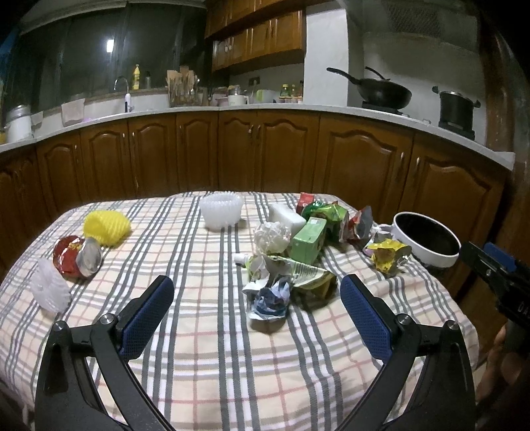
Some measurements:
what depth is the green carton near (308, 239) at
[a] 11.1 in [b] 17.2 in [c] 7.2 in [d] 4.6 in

a

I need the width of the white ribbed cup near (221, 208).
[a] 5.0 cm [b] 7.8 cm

b

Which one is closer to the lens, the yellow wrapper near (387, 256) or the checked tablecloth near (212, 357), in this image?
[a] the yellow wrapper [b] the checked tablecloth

b

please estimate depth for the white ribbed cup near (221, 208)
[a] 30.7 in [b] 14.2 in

b

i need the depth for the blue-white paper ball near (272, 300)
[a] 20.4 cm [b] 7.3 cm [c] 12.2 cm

a

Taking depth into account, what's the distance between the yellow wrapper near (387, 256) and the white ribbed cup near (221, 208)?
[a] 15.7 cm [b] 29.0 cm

b

